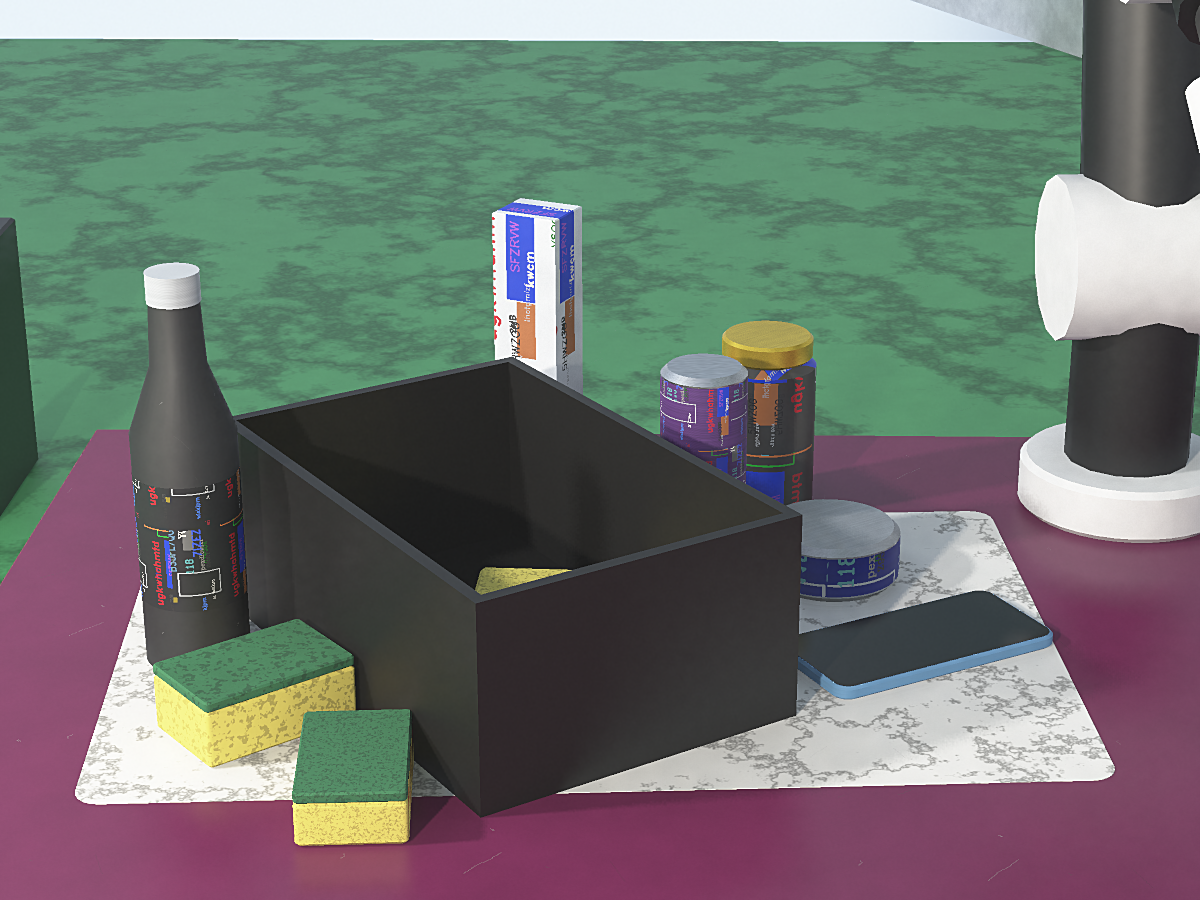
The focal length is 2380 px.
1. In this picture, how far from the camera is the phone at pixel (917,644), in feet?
4.5 feet
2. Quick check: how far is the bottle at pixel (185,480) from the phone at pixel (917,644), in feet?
1.4 feet
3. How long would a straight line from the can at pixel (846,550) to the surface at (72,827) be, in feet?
1.6 feet
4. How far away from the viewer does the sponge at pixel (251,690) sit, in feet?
4.1 feet
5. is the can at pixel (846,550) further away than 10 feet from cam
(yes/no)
No
